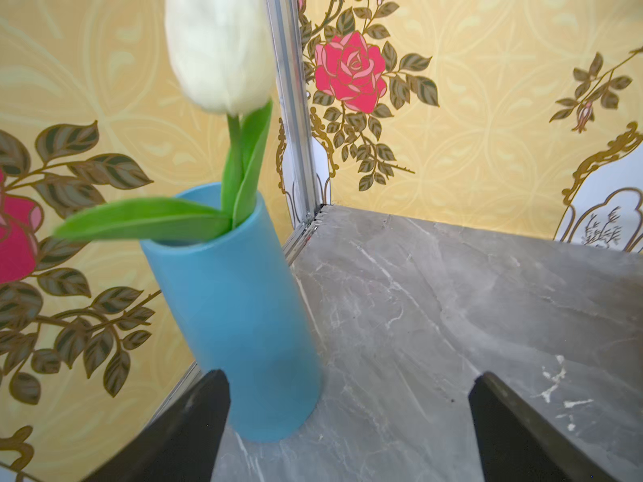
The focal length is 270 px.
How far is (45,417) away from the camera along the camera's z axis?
25.3cm

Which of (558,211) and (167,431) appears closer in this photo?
(167,431)

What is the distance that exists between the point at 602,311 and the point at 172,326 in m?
0.54

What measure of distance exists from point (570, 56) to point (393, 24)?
9.18 inches

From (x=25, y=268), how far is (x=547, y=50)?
0.58 metres

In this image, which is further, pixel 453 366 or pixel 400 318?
pixel 400 318

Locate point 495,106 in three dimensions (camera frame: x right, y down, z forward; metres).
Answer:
(0.256, -0.185, 0.369)

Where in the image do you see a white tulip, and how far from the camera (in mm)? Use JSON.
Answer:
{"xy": [220, 54], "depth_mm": 78}

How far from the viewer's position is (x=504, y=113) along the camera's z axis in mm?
369

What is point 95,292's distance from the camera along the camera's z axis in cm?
27.2

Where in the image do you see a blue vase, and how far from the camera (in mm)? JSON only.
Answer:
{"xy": [233, 316], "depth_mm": 173}

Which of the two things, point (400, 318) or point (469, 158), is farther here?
point (469, 158)

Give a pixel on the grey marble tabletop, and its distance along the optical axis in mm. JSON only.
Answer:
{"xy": [437, 300], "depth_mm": 362}

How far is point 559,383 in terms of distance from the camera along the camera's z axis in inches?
10.37

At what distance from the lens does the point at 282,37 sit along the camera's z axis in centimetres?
40.4

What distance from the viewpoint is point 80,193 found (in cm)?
25.3

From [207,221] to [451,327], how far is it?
31.2cm

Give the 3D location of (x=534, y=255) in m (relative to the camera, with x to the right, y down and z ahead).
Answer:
(0.340, 0.021, 0.401)

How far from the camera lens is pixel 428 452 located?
240mm

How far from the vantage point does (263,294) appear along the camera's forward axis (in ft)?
0.59
